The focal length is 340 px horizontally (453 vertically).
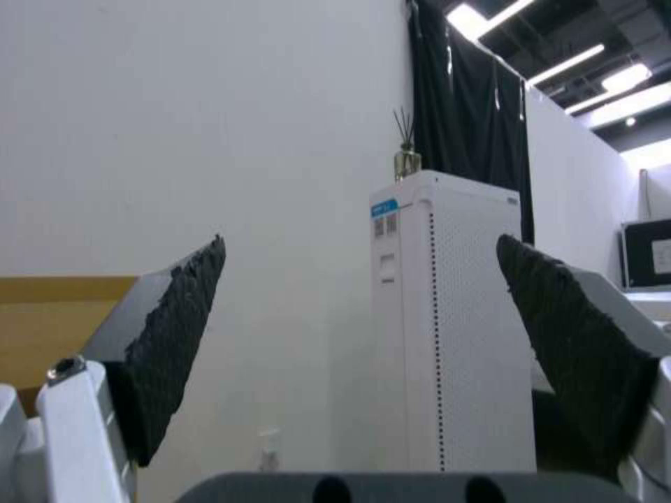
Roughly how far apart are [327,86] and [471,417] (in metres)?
1.212

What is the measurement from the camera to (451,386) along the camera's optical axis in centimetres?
100.4

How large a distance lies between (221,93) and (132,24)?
0.317m

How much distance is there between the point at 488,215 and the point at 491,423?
0.514 meters

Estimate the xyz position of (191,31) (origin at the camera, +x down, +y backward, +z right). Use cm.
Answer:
(-60.9, -124.5, -53.4)

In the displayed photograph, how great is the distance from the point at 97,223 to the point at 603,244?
4510 millimetres

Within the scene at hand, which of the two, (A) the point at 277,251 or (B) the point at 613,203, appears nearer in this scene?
(A) the point at 277,251

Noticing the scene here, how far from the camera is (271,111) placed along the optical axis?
1.412 meters

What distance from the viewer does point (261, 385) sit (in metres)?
1.281

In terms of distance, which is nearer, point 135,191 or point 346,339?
point 135,191

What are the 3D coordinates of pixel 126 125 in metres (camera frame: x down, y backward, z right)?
(-0.306, -1.098, -0.680)

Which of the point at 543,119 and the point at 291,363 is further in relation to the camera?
the point at 543,119

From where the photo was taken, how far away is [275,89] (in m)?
1.437

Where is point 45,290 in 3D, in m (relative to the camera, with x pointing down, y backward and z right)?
(0.036, -0.408, -0.352)

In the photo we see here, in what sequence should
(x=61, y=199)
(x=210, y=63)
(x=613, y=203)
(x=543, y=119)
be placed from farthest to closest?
1. (x=613, y=203)
2. (x=543, y=119)
3. (x=210, y=63)
4. (x=61, y=199)

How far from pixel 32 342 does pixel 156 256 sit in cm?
75.2

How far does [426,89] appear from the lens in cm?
201.2

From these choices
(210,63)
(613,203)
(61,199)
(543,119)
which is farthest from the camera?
(613,203)

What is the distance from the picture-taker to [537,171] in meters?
2.876

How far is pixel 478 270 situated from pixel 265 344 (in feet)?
2.608

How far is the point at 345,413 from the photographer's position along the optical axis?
1.498 meters

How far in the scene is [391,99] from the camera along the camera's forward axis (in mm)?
1850

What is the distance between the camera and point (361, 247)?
1626mm
